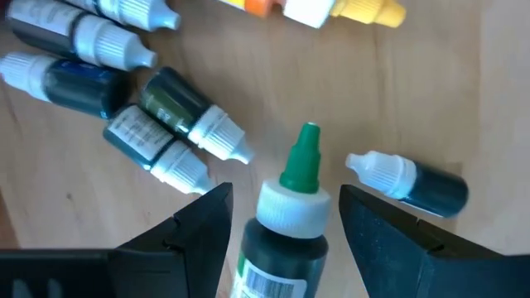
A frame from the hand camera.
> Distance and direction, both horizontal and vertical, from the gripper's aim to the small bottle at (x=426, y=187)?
Aligning the claw with the small bottle at (x=426, y=187) in the gripper's own frame takes 5.2 centimeters right and 0.6 centimeters up.
